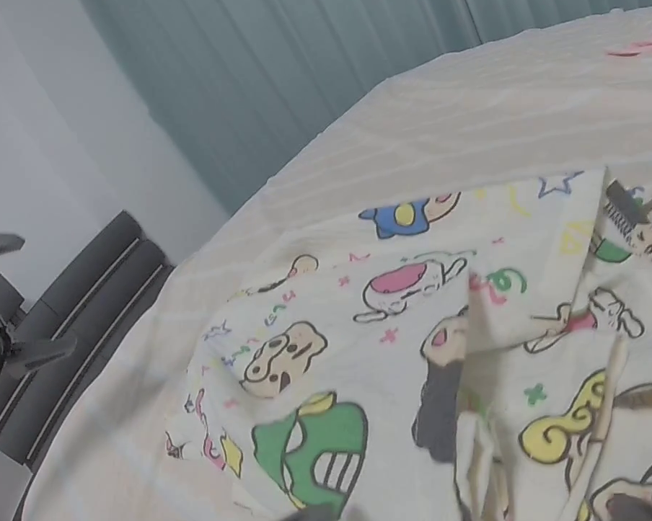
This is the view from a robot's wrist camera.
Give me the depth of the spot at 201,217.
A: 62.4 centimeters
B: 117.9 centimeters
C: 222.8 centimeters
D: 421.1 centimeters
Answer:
C
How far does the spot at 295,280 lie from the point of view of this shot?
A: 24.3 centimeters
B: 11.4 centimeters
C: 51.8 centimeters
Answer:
A
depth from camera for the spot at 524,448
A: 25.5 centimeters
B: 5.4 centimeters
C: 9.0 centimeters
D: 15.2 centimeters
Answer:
C
